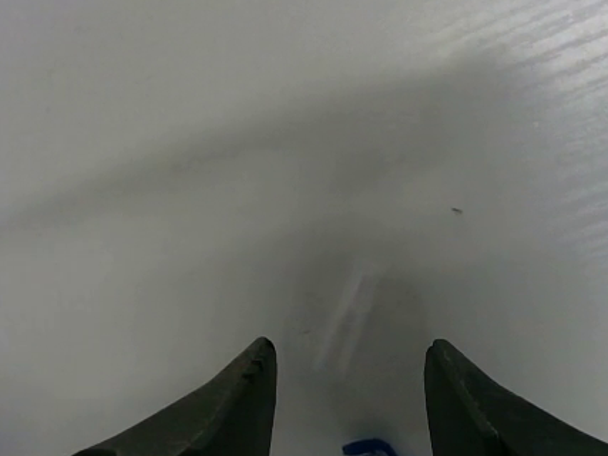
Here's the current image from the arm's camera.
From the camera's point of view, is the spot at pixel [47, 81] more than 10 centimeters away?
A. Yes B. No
A. Yes
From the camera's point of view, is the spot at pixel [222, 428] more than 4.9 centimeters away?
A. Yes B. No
A. Yes
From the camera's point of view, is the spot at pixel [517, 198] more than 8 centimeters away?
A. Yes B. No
A. Yes
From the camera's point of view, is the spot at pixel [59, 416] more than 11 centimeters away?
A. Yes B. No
A. Yes
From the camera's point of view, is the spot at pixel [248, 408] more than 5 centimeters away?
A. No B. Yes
B. Yes
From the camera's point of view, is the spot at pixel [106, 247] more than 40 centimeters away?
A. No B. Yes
A. No
